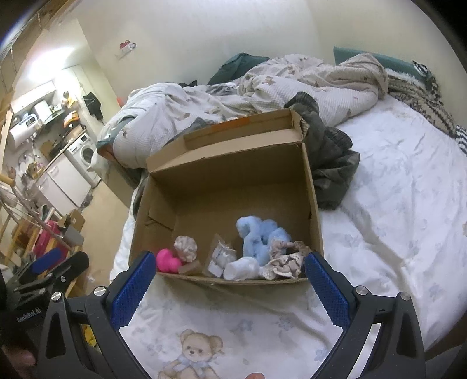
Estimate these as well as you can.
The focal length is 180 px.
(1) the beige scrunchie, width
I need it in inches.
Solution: I'd put it at 1.7 in.
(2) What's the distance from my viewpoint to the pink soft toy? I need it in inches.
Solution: It's about 11.8 in away.
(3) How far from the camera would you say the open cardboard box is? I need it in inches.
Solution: Looks like 11.7 in.
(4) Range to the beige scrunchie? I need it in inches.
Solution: Approximately 11.9 in.
